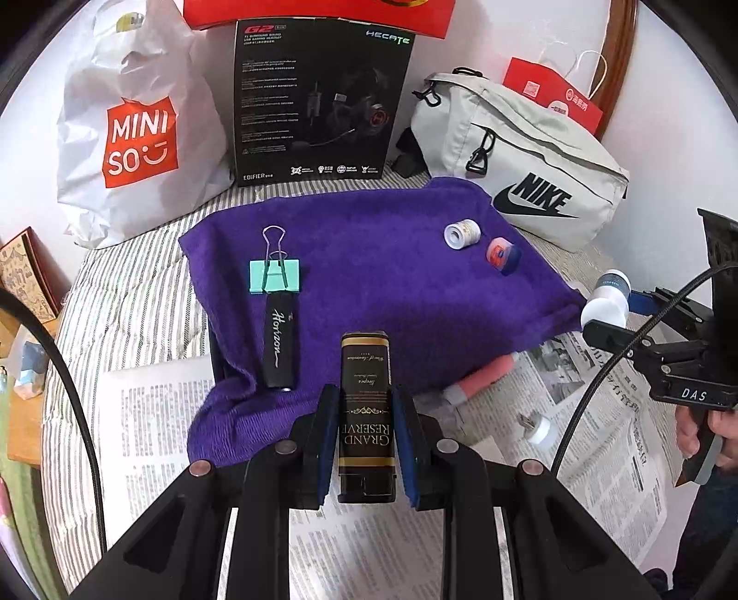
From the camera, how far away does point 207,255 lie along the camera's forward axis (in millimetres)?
202

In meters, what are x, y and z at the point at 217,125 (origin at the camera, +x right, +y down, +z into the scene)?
(-0.169, -0.223, 0.235)

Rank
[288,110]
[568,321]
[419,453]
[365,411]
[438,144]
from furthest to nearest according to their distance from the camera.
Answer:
1. [438,144]
2. [288,110]
3. [568,321]
4. [365,411]
5. [419,453]

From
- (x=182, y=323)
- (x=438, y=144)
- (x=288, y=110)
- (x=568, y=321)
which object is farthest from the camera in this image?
(x=438, y=144)

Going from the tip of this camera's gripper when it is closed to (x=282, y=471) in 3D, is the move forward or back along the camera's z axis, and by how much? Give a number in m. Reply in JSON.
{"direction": "back", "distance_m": 0.062}

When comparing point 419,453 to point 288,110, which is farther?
point 288,110

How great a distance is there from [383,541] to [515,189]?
418 mm

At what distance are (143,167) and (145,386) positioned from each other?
0.678ft

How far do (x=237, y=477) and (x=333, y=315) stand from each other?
0.163 meters

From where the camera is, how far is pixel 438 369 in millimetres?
207

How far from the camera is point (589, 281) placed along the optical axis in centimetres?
34.2

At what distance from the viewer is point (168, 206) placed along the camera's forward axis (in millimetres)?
246

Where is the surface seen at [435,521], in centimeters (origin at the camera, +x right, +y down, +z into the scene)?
(4.5, 12.8, 14.4)

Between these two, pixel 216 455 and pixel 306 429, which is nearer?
pixel 306 429

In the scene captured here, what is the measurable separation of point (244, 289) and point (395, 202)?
0.632 feet

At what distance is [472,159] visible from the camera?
0.997 ft

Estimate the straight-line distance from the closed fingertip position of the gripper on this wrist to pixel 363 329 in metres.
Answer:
0.093

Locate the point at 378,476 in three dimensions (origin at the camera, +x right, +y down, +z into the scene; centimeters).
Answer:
(0.6, 6.3, 10.2)

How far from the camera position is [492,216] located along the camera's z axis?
32.0 centimetres

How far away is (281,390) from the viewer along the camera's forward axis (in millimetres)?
176

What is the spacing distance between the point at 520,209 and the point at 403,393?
36.3 cm

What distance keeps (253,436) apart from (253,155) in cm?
32.8

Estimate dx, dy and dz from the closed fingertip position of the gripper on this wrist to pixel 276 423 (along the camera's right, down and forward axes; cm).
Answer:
(-4.7, 2.0, 0.8)

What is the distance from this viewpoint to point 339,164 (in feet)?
1.151

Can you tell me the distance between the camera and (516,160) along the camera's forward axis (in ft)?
0.977

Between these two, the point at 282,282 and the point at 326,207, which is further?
the point at 326,207

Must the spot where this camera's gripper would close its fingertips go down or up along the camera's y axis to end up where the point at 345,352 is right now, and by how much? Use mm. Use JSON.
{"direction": "up", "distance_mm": 20}
